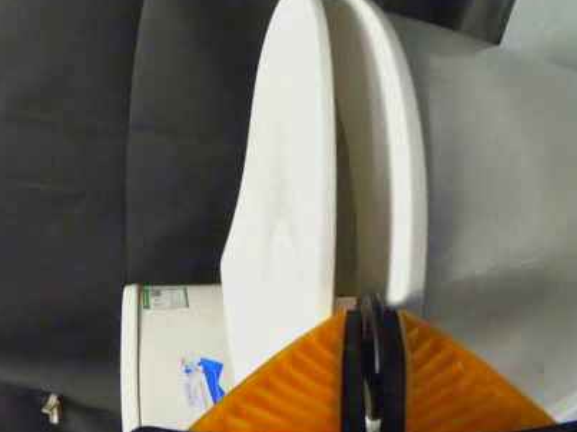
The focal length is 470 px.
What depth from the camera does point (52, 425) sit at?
1.107 metres

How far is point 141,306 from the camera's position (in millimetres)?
555

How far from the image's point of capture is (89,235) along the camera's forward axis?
852 mm

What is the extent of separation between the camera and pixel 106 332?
41.58 inches

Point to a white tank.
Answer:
(163, 359)

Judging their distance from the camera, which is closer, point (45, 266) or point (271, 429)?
point (271, 429)

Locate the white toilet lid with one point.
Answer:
(287, 169)

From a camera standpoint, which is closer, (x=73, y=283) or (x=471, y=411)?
(x=471, y=411)

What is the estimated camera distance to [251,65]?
67.5 cm

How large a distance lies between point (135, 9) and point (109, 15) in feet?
0.133

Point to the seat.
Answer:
(384, 146)

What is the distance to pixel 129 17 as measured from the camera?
1.951 feet

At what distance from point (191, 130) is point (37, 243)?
0.431 meters

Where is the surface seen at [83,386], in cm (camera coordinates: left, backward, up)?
(61.7, -121.3, -60.1)

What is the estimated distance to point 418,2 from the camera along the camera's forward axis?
64.0 centimetres

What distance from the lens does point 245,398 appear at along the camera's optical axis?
10.3 cm

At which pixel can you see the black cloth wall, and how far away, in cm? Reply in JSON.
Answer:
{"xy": [90, 26], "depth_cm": 59.3}

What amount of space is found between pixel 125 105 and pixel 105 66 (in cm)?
7.8

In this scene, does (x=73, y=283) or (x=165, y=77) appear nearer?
(x=165, y=77)

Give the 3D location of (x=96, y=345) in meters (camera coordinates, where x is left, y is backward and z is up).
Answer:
(0.493, -1.089, -0.393)

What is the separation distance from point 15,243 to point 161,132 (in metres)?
0.436
